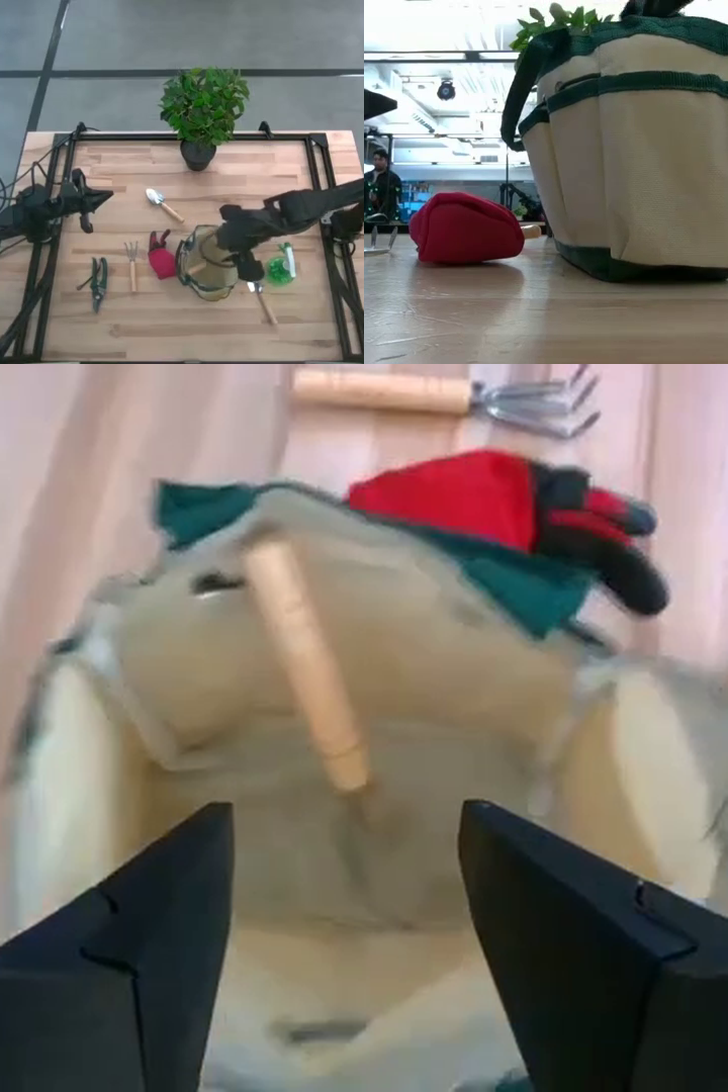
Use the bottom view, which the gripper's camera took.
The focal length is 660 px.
Robot, how far forward along the tool axis is the wooden tool handle @ (306, 662) from your fingertips (m)?

0.093 metres.

What translation, sideways and vertical only, points the jaws at the wooden tool handle @ (306, 662) (m)?

Left 0.009 metres; up 0.004 metres.

